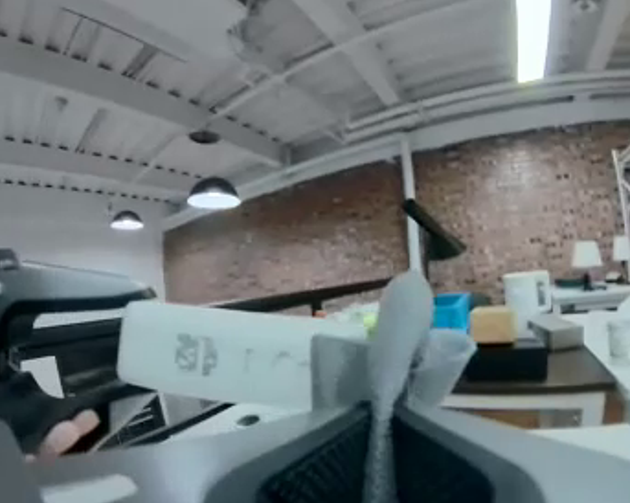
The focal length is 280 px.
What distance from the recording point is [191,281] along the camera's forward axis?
5.27 m

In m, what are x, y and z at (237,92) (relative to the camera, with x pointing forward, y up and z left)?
(2.647, 1.584, 0.824)

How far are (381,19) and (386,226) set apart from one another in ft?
6.50

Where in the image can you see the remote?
[241, 355]

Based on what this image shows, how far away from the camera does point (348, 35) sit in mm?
1662

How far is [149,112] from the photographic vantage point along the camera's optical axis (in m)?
2.40

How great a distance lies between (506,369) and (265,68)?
2439 mm

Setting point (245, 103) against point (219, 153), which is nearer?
point (245, 103)

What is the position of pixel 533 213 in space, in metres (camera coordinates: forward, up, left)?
(2.031, 0.387, -1.986)

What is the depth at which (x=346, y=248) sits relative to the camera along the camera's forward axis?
326.7cm

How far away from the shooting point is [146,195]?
521.0 cm

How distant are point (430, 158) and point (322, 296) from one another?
2009 mm

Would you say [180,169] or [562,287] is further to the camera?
[180,169]

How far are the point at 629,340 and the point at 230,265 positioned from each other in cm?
468.4

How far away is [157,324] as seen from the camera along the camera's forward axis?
0.13 metres

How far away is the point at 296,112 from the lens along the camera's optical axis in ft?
10.05

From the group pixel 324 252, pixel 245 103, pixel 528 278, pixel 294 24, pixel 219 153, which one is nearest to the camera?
pixel 528 278

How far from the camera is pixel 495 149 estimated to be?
89.45 inches
